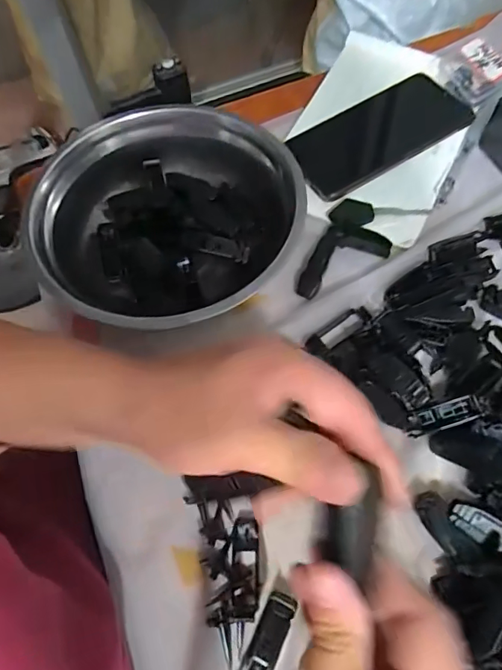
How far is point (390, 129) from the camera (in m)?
0.427
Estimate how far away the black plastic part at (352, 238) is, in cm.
38.2
